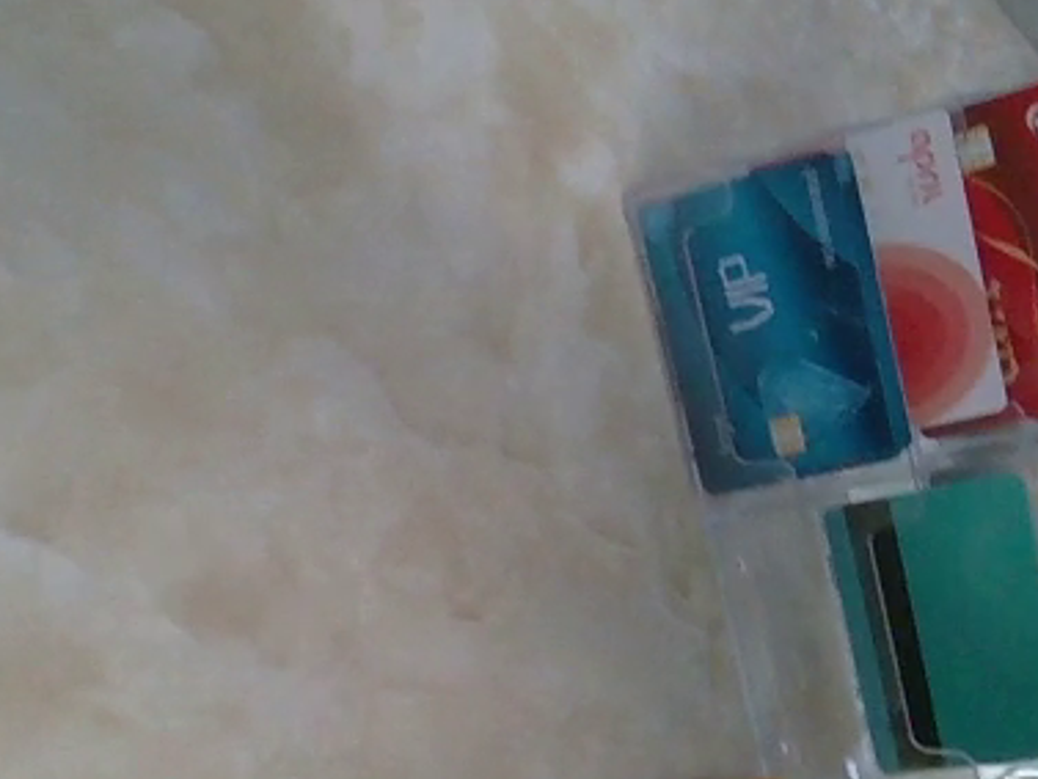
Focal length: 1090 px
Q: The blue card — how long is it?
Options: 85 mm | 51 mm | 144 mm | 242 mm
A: 85 mm
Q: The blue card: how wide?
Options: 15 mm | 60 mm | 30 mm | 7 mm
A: 60 mm
